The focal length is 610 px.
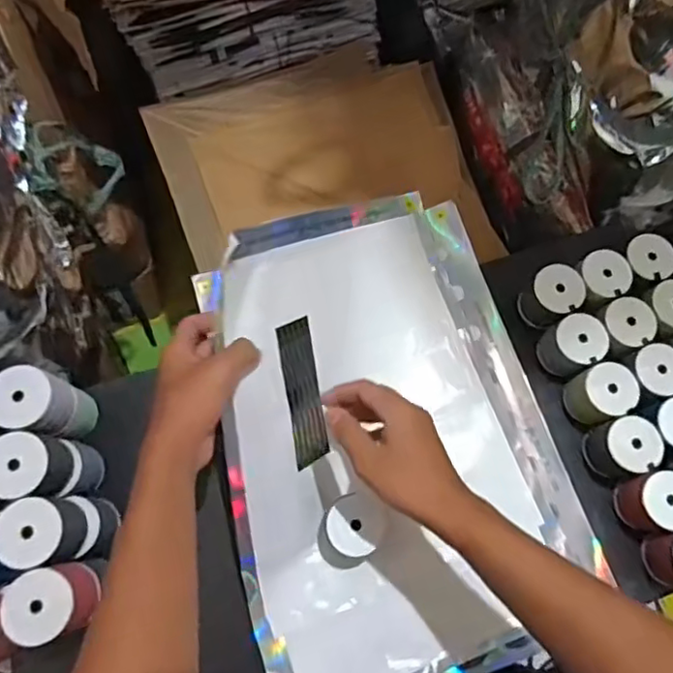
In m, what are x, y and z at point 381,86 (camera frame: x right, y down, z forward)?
(0.066, -0.372, 0.884)

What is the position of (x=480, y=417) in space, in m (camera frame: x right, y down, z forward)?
(0.159, 0.089, 0.671)

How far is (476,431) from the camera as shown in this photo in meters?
0.666

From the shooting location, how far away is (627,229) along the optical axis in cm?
73.6

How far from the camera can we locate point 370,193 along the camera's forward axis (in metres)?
0.863

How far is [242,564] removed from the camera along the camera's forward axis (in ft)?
1.967

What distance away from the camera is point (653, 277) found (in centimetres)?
65.6

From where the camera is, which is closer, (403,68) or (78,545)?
(78,545)

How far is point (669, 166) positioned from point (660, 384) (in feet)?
0.827

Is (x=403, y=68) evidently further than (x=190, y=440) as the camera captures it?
Yes

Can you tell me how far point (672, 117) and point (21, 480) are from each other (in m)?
0.689

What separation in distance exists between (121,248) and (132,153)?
211 mm

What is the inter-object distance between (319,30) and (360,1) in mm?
79

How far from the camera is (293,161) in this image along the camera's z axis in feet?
2.797

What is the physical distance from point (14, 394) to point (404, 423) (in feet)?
1.123

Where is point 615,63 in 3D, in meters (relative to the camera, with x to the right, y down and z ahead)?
(0.283, -0.277, 0.595)

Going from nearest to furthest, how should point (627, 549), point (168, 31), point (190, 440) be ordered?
point (190, 440) → point (627, 549) → point (168, 31)

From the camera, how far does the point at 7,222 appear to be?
46.9 cm

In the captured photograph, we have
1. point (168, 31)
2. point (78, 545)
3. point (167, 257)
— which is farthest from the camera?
point (167, 257)

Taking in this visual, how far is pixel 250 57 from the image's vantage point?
0.924 m

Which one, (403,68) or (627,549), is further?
(403,68)

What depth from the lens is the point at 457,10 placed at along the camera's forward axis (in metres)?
0.889

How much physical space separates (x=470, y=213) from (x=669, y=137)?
287 mm
